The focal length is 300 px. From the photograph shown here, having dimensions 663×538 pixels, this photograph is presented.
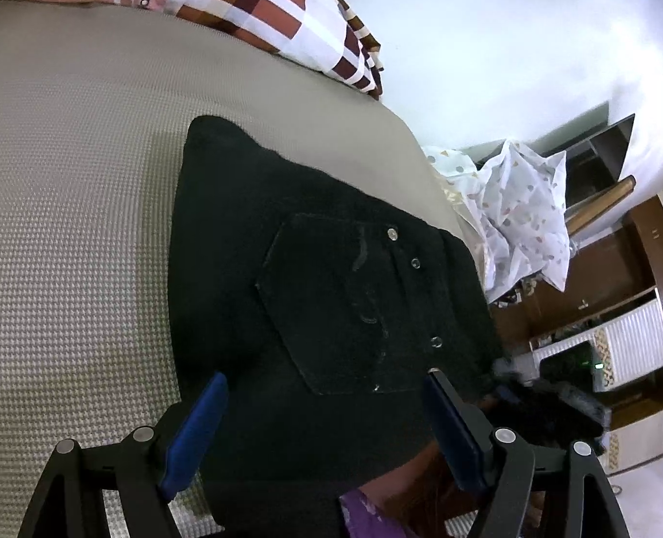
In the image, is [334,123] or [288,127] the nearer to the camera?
[288,127]

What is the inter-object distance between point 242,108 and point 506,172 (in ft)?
3.554

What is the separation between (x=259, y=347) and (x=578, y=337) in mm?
4060

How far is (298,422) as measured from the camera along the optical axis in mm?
147

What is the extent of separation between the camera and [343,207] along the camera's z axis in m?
0.227

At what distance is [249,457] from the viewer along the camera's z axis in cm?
12.2

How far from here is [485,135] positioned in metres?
0.948

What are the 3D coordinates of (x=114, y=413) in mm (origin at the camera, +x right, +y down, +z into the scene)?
(-104, 67, 103)

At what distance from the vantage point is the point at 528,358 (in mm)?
2793

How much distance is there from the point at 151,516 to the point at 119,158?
20.1 cm

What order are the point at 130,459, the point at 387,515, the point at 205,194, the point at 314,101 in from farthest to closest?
the point at 314,101
the point at 387,515
the point at 205,194
the point at 130,459

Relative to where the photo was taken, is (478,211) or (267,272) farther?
(478,211)

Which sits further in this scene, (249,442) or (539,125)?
(539,125)

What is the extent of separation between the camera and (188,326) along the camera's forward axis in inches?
5.19

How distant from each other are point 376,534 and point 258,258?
227mm

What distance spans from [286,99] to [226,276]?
0.282 m

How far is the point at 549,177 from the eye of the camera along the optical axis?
1.011m

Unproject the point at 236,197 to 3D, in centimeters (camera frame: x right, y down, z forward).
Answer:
(-5.7, -4.4, 17.2)

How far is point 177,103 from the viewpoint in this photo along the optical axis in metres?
0.206

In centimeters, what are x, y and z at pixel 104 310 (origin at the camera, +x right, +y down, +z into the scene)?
(-11.6, 1.9, 12.0)

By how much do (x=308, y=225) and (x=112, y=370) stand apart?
5.88 inches

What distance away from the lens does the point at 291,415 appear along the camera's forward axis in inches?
5.73

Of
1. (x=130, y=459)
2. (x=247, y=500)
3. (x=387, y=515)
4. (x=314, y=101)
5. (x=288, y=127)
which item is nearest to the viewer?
(x=130, y=459)
